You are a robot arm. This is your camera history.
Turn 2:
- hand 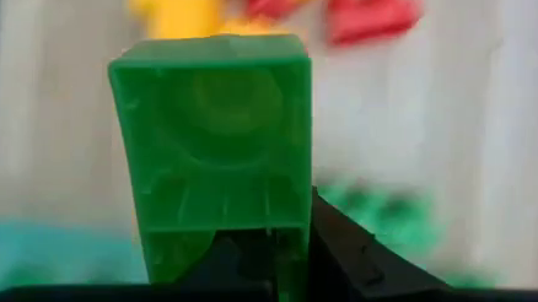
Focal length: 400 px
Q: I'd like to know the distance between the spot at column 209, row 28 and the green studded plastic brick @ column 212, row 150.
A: 25.2 cm
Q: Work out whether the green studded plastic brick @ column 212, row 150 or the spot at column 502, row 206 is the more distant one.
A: the spot at column 502, row 206
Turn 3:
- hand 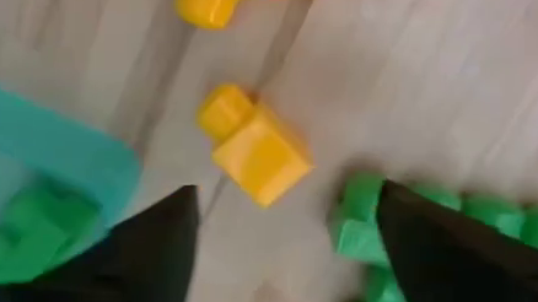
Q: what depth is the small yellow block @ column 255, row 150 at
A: 18.0 cm
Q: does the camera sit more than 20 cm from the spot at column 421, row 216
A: no
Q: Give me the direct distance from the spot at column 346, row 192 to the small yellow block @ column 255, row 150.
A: 5.8 cm
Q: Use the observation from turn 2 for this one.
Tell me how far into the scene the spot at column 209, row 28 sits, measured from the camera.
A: 30.4 cm
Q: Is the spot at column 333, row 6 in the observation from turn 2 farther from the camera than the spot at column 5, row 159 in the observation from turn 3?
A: yes
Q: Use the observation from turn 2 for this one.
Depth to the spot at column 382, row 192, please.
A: 32.6 cm
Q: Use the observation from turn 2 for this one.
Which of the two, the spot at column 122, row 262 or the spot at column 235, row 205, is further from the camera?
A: the spot at column 122, row 262
